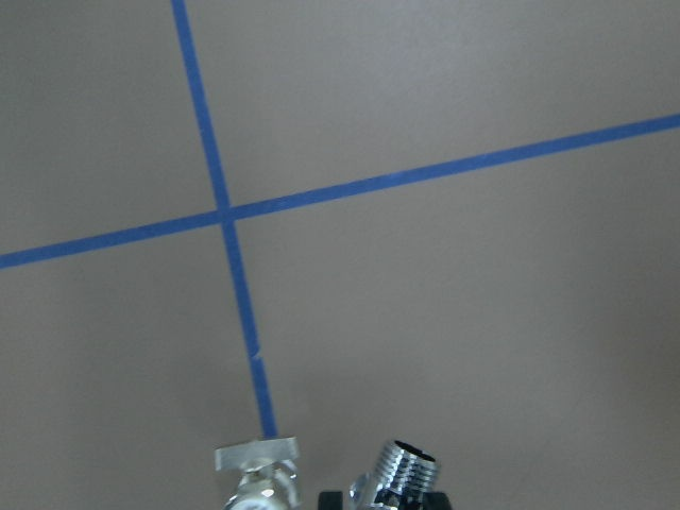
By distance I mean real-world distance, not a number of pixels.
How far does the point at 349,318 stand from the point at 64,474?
228 millimetres

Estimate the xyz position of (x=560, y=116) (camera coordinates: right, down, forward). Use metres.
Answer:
(0.161, -0.100, 0.357)

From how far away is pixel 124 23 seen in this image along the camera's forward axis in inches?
14.27

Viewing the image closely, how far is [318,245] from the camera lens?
1.153ft

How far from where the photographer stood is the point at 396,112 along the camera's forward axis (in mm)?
358

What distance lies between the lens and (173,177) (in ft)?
1.166

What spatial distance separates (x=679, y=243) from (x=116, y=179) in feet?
1.340

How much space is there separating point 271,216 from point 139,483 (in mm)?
209

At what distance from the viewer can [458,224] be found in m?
0.352

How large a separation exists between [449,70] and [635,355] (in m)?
0.243

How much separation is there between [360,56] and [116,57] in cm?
18.0

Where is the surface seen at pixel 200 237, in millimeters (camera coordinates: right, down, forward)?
(-101, -11, 353)

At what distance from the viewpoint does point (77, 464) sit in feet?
1.125

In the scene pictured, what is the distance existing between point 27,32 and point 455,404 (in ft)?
1.360

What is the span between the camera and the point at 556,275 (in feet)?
1.146

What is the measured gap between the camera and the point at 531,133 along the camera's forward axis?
356 millimetres

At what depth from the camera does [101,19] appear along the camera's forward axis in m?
0.363

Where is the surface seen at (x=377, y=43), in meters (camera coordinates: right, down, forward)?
(0.028, -0.155, 0.361)
